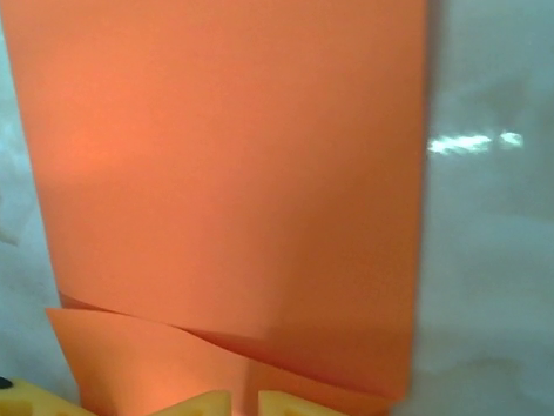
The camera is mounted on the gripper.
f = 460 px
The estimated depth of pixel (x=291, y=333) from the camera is 8.9 centimetres.
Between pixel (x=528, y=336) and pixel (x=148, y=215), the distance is 7.7 centimetres.
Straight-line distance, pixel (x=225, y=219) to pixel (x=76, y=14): 5.9 centimetres.
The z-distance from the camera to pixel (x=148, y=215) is 10.4 centimetres.
